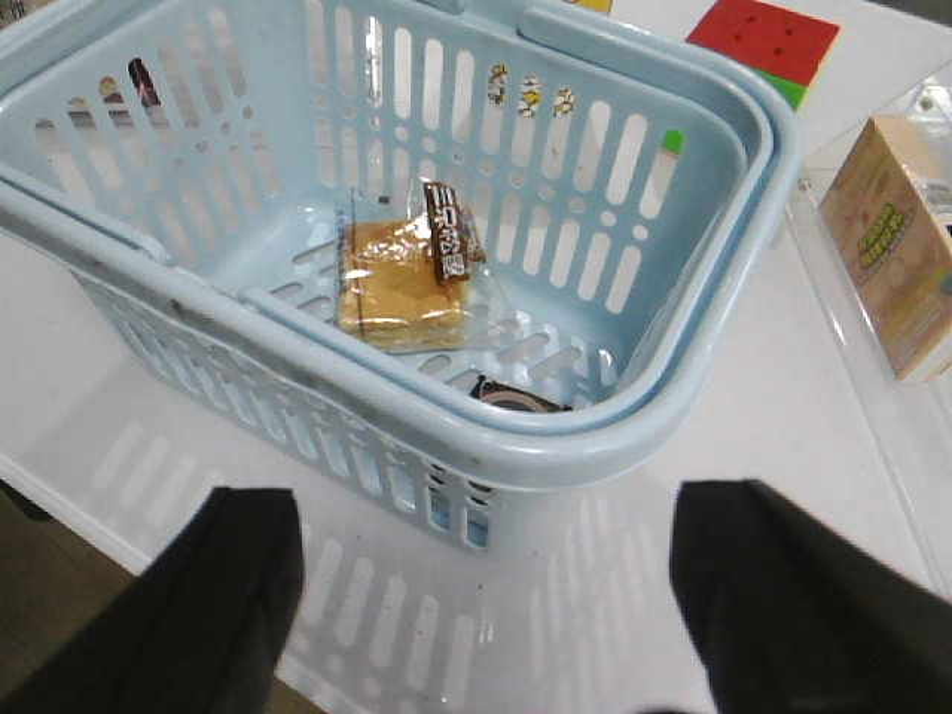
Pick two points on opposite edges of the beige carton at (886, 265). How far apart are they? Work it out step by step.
True span ≈ 15.4 cm
Edges: (886, 116), (886, 357)
Apparent span = 357 - 116 = 241 px
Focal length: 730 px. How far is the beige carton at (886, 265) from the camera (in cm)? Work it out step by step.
Distance = focal length · true span / apparent span = 730 · 15.4 / 241 = 46.6 cm
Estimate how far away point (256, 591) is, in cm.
8.5
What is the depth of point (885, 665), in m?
0.069
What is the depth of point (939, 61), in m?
0.673
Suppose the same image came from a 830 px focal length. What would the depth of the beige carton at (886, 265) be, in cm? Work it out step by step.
Distance = focal length · true span / apparent span = 830 · 15.4 / 241 = 53.0 cm
